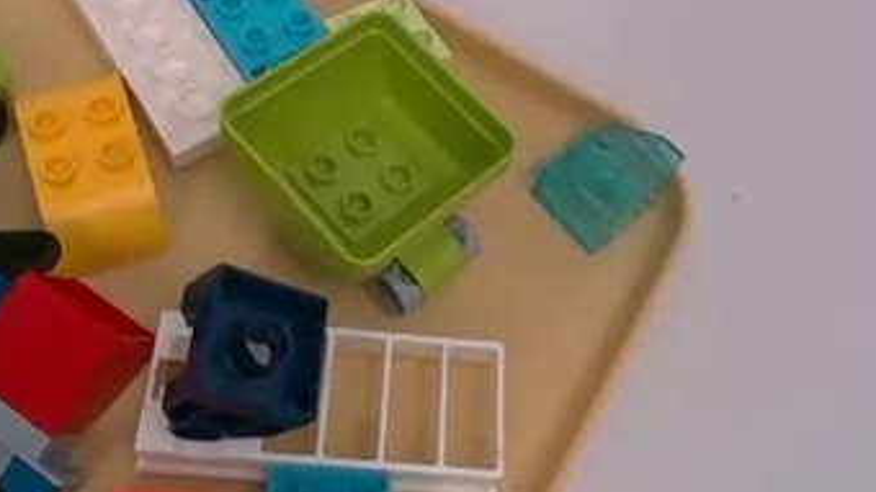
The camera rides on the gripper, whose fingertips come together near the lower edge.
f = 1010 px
(1) what sideways move puts the gripper in line with the yellow block?
Solution: left 4 inches
(2) Find: distance between gripper tips and the wooden tray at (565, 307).
Solution: about 9 inches
(3) What forward distance along the tool axis separates the fingertips from the yellow block?
Solution: about 7 inches
